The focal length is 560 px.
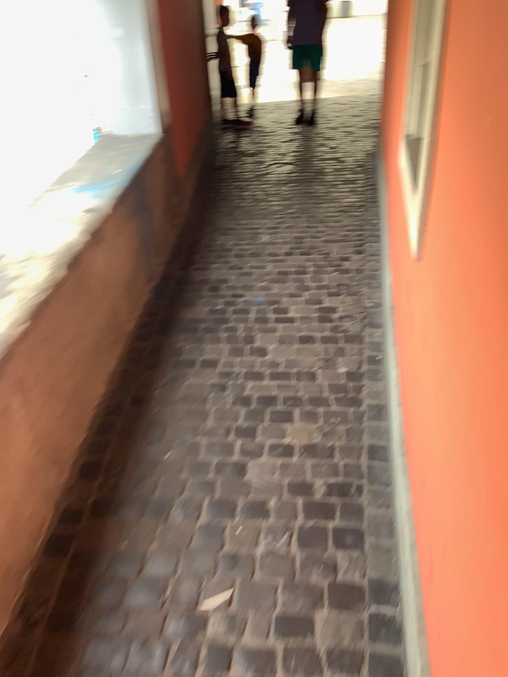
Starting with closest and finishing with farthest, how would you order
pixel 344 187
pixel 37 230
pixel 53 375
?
pixel 53 375 → pixel 37 230 → pixel 344 187

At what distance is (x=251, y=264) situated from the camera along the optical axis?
11.1ft

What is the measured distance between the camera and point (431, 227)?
132cm

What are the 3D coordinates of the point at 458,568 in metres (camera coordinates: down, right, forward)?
(0.37, 0.32, 0.88)

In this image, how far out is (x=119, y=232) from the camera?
104 inches

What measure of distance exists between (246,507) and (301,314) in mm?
1256

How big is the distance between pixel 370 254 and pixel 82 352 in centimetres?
195

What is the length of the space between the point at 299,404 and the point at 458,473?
4.42 feet

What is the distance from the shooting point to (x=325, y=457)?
196cm

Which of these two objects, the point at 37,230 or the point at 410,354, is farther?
the point at 37,230

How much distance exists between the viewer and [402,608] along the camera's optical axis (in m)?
1.44

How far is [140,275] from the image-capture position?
297 centimetres

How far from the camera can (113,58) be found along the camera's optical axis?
3527 mm

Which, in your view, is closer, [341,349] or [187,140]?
[341,349]

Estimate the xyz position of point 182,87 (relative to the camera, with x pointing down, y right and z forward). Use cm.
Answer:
(-201, -58, 464)

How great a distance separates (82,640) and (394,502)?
945mm

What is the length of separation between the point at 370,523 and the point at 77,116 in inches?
132

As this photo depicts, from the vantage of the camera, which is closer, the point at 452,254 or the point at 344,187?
the point at 452,254

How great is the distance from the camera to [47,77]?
372cm

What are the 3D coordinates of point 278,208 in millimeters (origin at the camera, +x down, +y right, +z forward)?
(-917, 187, 4211)

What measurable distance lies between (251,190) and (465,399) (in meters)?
4.00

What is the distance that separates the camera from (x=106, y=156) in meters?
3.29

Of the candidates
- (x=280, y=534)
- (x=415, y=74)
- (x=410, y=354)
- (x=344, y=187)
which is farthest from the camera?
(x=344, y=187)
